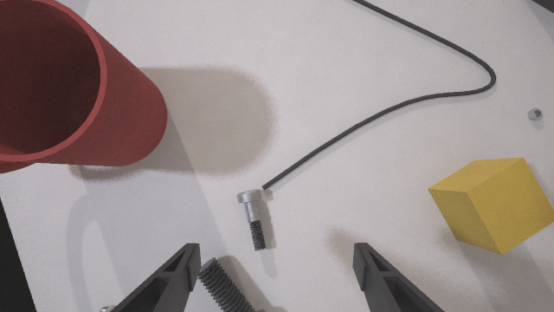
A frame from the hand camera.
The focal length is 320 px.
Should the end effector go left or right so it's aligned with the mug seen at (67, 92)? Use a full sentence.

In this image, the mug seen at (67, 92) sits on the gripper's left.

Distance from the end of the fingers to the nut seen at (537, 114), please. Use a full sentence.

The gap between the jaw tips and the nut seen at (537, 114) is about 284 millimeters.

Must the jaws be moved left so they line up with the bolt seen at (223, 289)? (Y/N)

Y

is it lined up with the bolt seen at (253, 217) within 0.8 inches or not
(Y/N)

N

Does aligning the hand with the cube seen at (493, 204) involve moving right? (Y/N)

Y

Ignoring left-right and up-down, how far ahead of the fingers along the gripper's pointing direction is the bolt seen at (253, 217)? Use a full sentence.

The gripper's remaining advance to be level with the bolt seen at (253, 217) is 93 millimeters.

